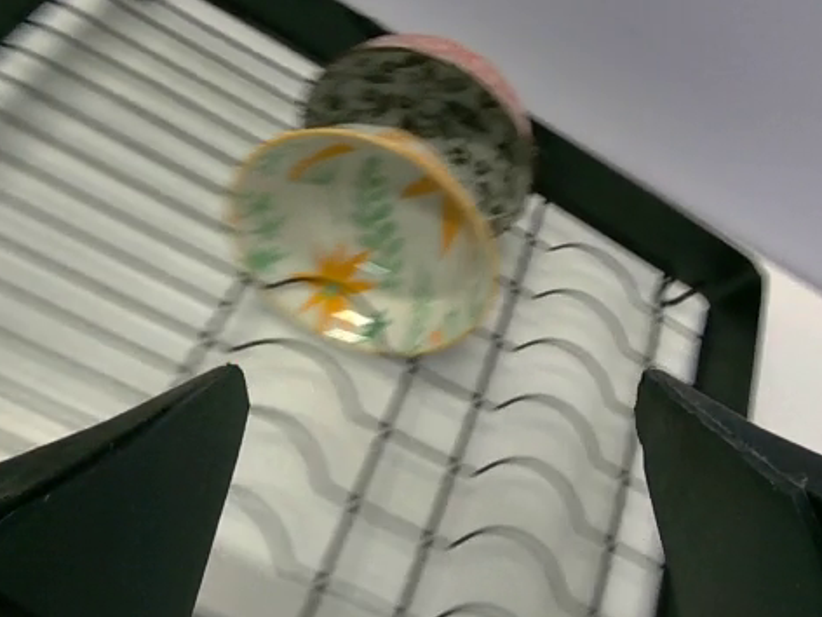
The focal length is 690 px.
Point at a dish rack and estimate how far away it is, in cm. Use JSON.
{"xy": [437, 542], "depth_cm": 31.6}
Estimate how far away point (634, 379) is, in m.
0.391
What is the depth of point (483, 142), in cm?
36.2
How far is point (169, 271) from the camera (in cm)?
31.8
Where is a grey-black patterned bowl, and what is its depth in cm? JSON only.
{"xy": [425, 86], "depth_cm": 35.7}
